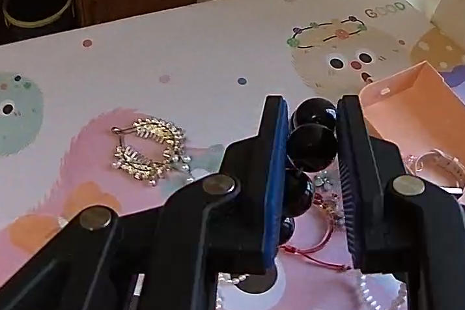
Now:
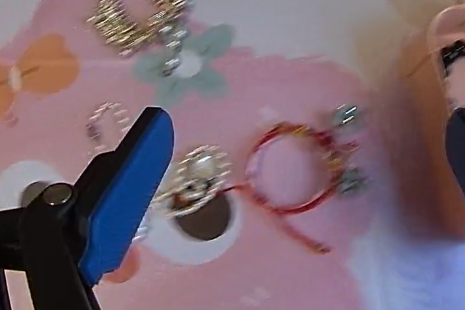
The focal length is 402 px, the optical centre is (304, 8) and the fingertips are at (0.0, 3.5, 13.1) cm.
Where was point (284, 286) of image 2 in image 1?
[331, 300]
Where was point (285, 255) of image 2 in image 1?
[322, 279]
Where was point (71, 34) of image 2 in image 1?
[101, 179]
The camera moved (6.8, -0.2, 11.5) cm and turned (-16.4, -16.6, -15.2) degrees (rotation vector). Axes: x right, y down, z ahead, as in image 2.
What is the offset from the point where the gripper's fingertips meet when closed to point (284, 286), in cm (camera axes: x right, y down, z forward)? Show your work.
Match in image 1: (331, 300)
Lens distortion: too large to triangulate
Depth by eye ≈ 21.1 cm
Right of the camera ≈ -1.3 cm
Down from the camera ≈ 17.7 cm
From the fingertips = (right, down, depth) − fingertips = (-1.3, 17.7, 21.1) − (0.0, 3.5, 13.1) = (-1.3, 14.2, 8.0) cm
Would the fingertips close on that exact spot? no
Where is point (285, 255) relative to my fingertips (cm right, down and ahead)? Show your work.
Match in image 1: (322, 279)
Lens distortion: too large to triangulate
Depth by eye ≈ 22.2 cm
Right of the camera ≈ -1.2 cm
Down from the camera ≈ 15.9 cm
From the fingertips = (right, down, depth) − fingertips = (-1.2, 15.9, 22.2) − (0.0, 3.5, 13.1) = (-1.2, 12.4, 9.1) cm
Would the fingertips close on that exact spot? no
